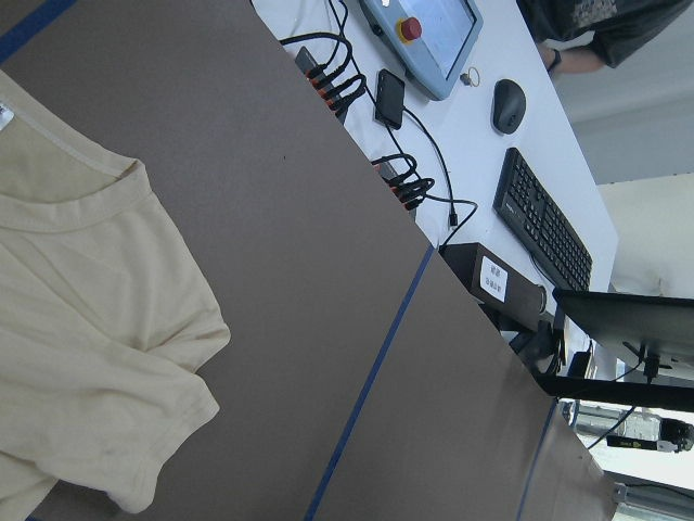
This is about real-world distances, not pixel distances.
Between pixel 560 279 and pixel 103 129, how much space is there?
0.980 meters

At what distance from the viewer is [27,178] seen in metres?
0.304

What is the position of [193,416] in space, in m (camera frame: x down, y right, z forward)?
(0.113, -0.113, 0.372)

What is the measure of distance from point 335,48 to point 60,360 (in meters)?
0.458

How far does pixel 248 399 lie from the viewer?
0.412 m

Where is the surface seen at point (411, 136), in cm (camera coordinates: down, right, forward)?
(-18.9, 9.5, 75.1)

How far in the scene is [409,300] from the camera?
0.568 metres

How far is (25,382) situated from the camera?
0.981 ft

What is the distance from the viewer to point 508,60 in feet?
3.258

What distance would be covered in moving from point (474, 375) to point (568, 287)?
564 millimetres

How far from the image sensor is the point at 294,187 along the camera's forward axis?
1.491ft

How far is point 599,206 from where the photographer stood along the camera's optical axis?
4.397ft

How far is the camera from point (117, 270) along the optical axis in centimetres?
34.0

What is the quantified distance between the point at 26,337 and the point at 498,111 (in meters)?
0.849

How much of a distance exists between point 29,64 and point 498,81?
0.830 metres

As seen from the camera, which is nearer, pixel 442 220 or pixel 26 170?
pixel 26 170

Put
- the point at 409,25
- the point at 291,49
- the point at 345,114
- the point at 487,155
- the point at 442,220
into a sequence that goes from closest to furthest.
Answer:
the point at 291,49
the point at 345,114
the point at 409,25
the point at 442,220
the point at 487,155

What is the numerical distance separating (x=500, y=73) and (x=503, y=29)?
3.76 inches

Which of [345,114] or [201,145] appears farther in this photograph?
[345,114]

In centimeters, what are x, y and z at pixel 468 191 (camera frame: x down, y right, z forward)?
(-12.3, 20.7, 86.2)

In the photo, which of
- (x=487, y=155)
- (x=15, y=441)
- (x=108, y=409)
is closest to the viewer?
(x=15, y=441)

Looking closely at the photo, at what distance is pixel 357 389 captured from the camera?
50.2 centimetres

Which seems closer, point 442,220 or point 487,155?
point 442,220
